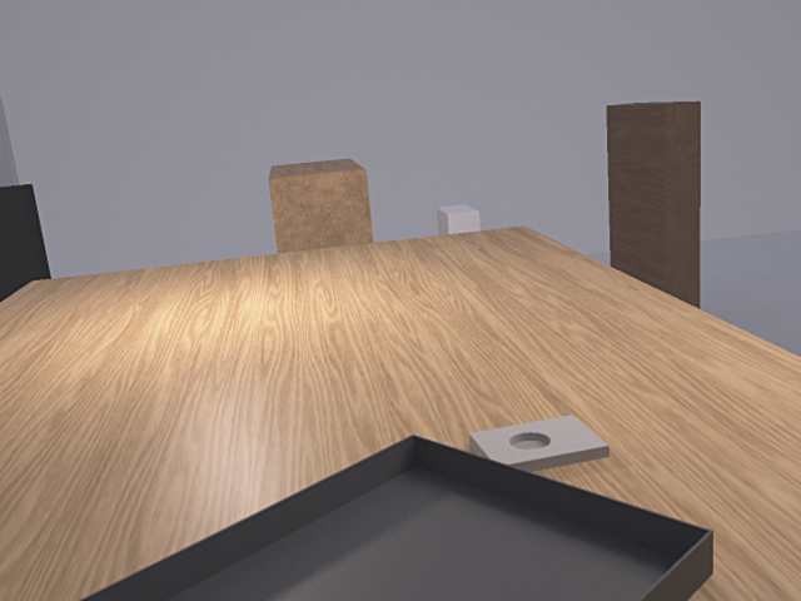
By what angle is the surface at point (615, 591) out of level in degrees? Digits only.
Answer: 0
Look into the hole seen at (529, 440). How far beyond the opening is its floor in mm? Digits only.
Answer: 7
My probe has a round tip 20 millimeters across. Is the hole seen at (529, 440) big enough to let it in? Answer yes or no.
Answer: yes
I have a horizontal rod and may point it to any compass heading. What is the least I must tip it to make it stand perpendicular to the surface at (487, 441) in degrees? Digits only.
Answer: 89
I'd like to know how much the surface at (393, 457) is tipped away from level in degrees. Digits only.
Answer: 90
